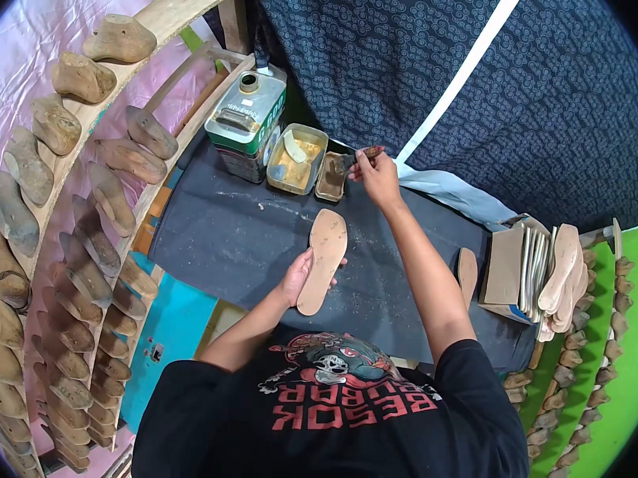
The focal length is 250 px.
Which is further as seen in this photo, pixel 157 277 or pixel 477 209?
pixel 477 209

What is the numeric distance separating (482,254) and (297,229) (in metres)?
0.61

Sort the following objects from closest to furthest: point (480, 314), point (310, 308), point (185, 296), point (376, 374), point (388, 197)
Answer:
point (376, 374)
point (388, 197)
point (310, 308)
point (480, 314)
point (185, 296)

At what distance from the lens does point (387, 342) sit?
581 millimetres

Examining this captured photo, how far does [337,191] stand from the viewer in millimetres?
628

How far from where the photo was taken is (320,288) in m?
0.52

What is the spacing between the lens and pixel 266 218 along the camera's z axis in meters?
0.62

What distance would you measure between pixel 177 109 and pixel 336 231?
2.831ft

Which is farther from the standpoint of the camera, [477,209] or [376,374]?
[477,209]

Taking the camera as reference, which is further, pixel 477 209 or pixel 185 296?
pixel 477 209

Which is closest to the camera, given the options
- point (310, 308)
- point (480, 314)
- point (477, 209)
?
point (310, 308)

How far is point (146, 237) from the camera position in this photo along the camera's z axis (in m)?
0.55

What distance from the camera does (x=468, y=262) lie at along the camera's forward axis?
0.65 m

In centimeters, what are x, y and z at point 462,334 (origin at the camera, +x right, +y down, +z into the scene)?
(22.2, 14.7, 31.1)

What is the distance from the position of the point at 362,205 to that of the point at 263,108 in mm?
374

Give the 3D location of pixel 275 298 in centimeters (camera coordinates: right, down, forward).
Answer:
(-9.0, 12.3, 49.1)

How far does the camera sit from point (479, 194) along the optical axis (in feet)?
2.66

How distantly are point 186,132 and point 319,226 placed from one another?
1.214 feet

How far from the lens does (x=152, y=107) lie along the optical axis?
0.44 metres

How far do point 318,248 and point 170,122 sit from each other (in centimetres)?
88.6

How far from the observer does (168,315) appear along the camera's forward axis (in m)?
0.75

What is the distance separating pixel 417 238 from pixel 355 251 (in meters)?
0.25

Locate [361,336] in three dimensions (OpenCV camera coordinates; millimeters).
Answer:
(109, 248, 582)
